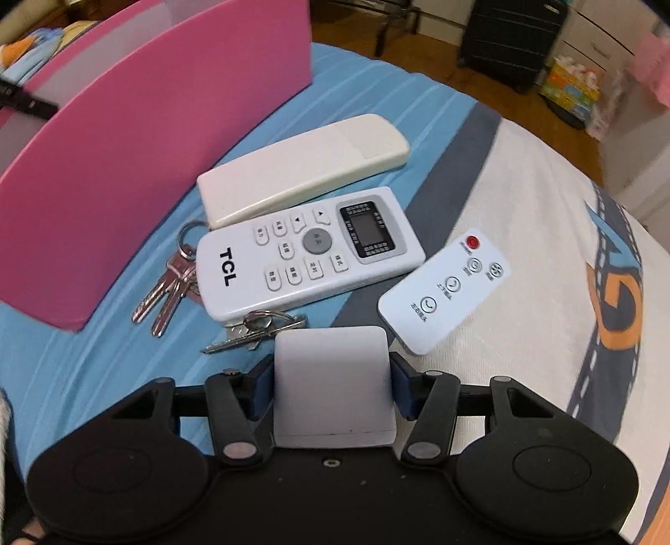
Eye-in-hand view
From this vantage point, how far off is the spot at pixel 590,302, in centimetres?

16.6 cm

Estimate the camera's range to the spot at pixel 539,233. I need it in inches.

7.4 in

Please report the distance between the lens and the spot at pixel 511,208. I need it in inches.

7.7 in

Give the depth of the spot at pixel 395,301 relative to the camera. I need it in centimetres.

16.6 cm

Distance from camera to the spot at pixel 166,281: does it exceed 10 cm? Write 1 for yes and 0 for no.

1

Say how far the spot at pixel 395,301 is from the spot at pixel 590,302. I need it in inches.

5.9 in

